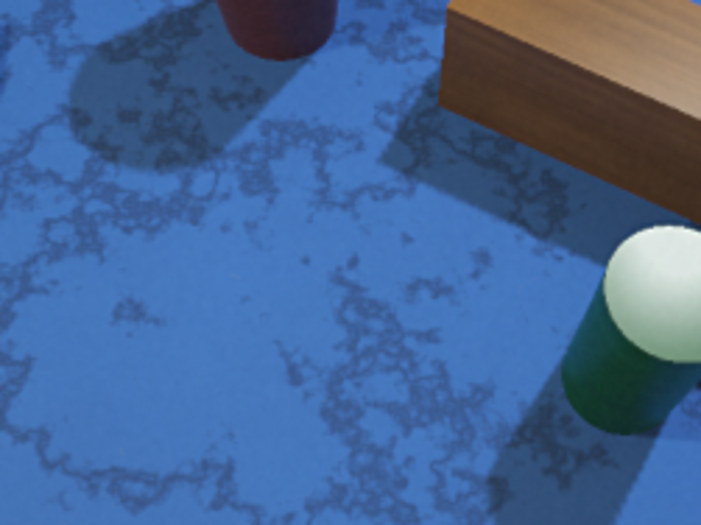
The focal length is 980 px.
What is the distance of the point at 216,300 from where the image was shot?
42.9 cm

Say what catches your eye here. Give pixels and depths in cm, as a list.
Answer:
- block [624,79]: 38.9 cm
- cylinder [654,328]: 32.1 cm

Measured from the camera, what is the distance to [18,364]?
41.9cm

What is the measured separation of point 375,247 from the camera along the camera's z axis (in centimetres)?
43.8

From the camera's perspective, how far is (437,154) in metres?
0.458

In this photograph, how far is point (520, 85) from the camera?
0.423m

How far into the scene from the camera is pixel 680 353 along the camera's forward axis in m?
0.317

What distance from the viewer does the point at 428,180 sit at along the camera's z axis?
0.452 m

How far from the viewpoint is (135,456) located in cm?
40.0
